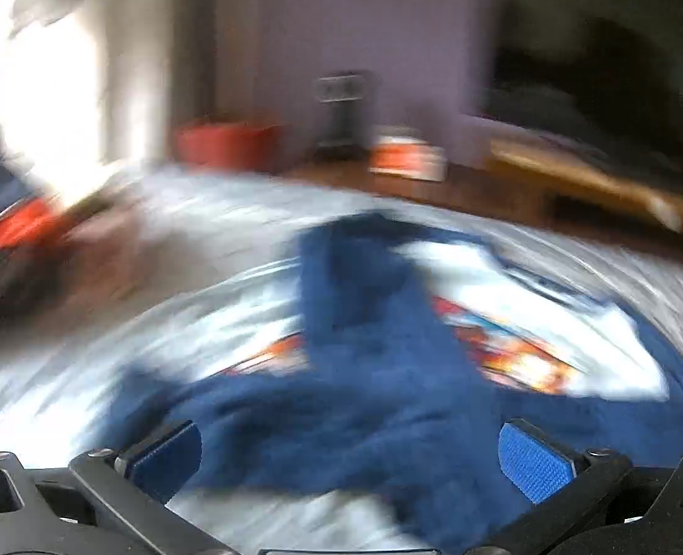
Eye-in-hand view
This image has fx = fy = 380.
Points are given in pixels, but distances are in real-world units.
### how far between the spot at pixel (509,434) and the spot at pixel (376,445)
The segment joining the spot at pixel (509,434) and the spot at pixel (376,445) has a length of 3.4 inches.

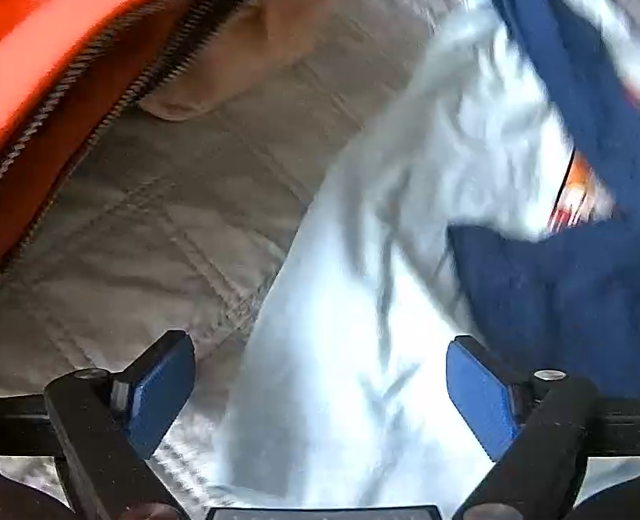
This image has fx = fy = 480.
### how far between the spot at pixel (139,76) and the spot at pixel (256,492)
The segment joining the spot at pixel (139,76) and the spot at pixel (256,492) has a length of 5.2 inches.

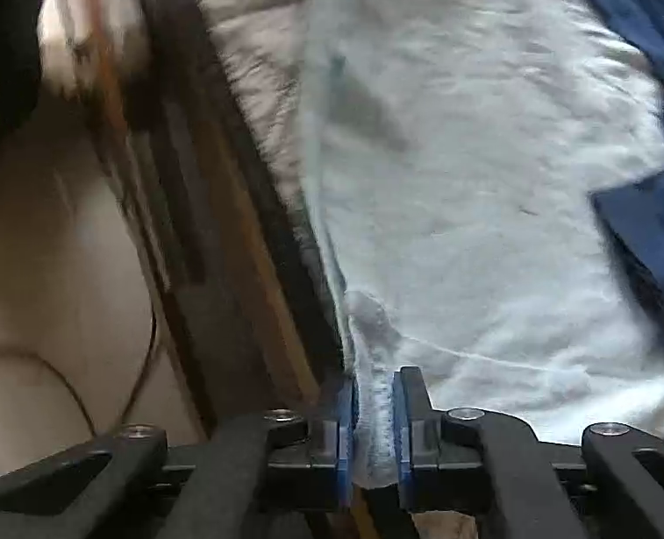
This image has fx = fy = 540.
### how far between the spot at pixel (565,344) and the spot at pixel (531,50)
The segment joining the spot at pixel (565,344) and the spot at pixel (531,50) has a length of 4.8 inches.

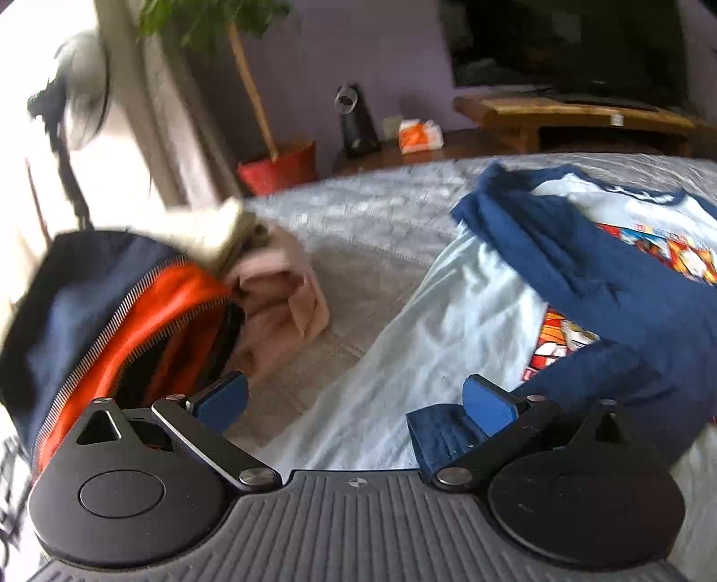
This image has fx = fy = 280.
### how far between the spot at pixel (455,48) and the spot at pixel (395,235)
The segment joining the spot at pixel (455,48) and the spot at pixel (395,235) has a length of 33.8 inches.

